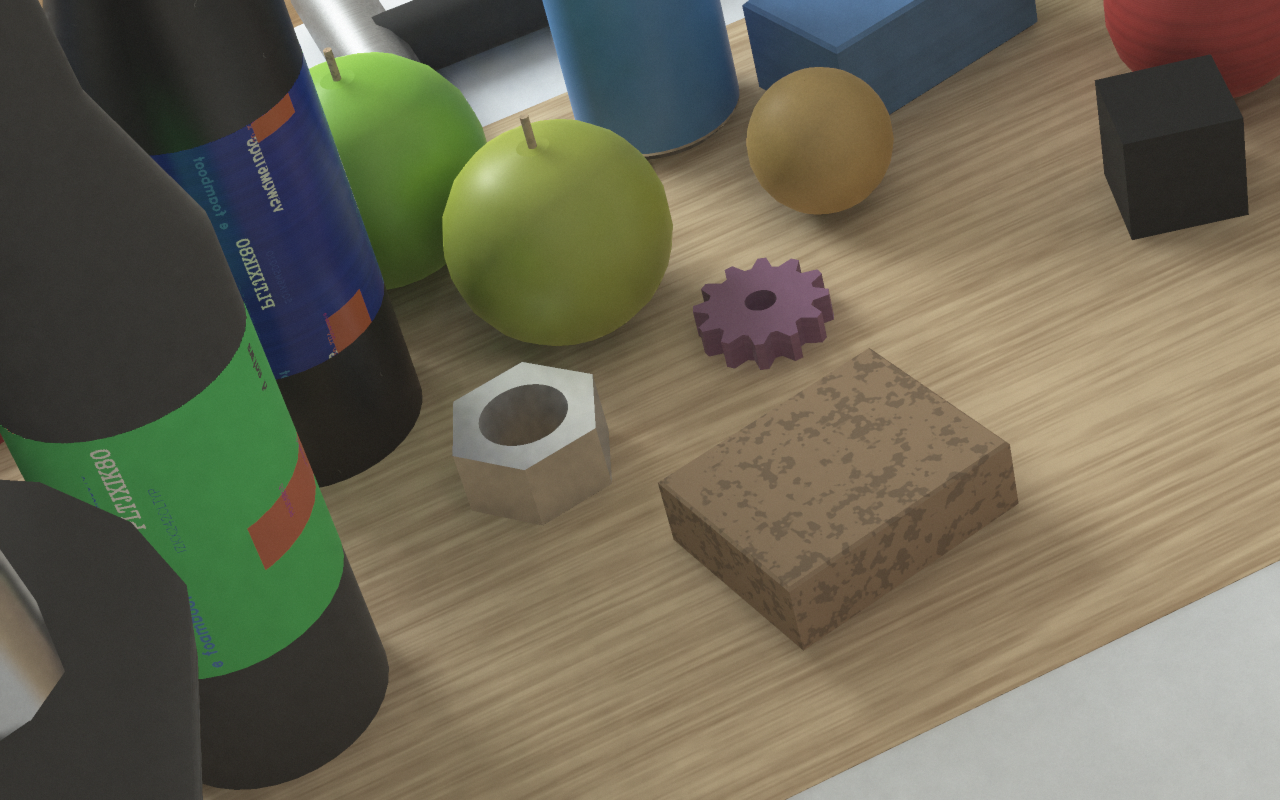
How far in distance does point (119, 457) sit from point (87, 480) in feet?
0.034

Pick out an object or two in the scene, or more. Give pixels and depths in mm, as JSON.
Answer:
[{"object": "nut", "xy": [542, 464], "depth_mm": 615}, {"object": "box", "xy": [839, 495], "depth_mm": 578}]

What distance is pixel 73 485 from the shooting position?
51.3 cm

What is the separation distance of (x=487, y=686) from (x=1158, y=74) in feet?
0.840

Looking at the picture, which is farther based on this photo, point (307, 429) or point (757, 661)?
point (307, 429)

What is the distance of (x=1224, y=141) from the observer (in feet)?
2.115

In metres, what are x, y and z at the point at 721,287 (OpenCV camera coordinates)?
(0.023, -0.032, 0.671)

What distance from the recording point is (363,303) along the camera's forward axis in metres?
0.636

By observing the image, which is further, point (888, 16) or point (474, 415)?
point (888, 16)

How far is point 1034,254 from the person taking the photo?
0.668 metres

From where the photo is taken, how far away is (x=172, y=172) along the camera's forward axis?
1.926 ft

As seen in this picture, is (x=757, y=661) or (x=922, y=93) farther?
(x=922, y=93)

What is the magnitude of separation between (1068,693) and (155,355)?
22.0 cm

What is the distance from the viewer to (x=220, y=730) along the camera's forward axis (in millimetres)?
562

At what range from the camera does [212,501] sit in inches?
20.52

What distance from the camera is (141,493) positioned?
51.3 cm

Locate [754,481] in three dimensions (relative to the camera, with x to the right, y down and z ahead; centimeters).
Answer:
(2.8, 2.0, 58.9)

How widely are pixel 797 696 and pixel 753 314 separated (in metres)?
0.135
